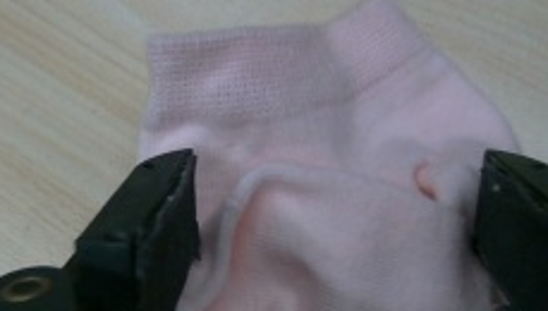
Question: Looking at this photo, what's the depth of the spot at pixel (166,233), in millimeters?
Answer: 77 millimeters

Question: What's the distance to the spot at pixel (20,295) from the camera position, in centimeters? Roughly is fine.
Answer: 6 centimeters

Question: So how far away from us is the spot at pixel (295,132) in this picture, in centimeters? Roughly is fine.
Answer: 11 centimeters

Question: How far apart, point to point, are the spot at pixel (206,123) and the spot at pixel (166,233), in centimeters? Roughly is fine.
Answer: 4 centimeters

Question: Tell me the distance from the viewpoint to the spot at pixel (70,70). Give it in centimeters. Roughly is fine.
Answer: 14 centimeters

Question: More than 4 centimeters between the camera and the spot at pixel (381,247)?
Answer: Yes

